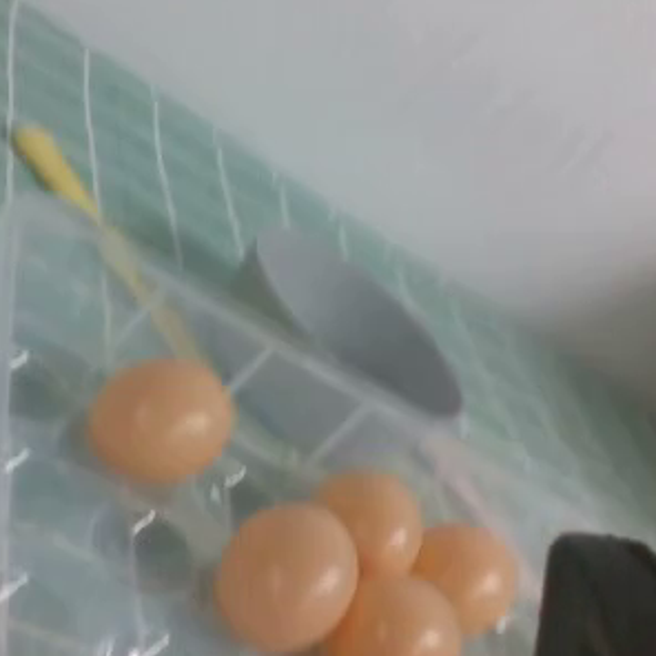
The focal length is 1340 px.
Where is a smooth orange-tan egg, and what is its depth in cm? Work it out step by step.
Pixel: (162, 415)
Opposite edges: (87, 421), (233, 421)
Span in pixels = 233 - 87 = 146 px
Actual span ≈ 4.8 cm
Distance = focal length · actual span / span in pixels = 1340 · 4.8 / 146 = 44.1 cm
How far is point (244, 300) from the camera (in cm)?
56.5
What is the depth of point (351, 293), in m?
0.64
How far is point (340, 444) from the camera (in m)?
0.51
